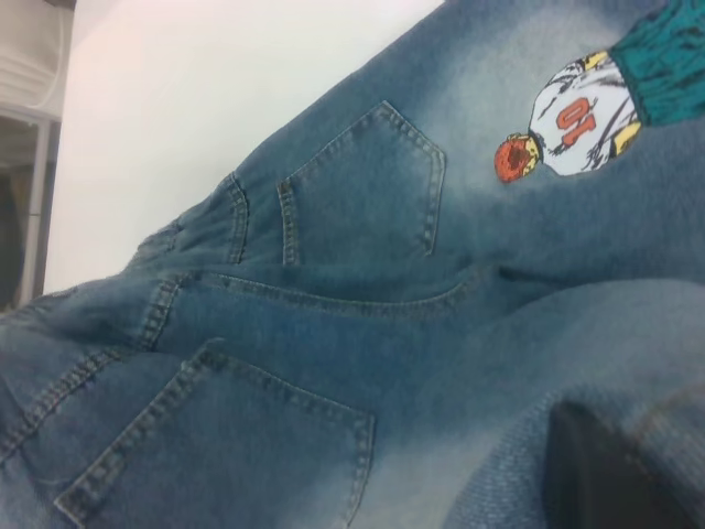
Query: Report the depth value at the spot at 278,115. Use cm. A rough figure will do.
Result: 53
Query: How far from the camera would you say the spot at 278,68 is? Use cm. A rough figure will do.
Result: 54
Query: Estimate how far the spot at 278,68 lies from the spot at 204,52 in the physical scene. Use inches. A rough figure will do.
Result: 4
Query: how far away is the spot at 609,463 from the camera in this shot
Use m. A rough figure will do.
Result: 0.10
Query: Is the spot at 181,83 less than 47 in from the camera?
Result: yes
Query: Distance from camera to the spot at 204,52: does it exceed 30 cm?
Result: yes
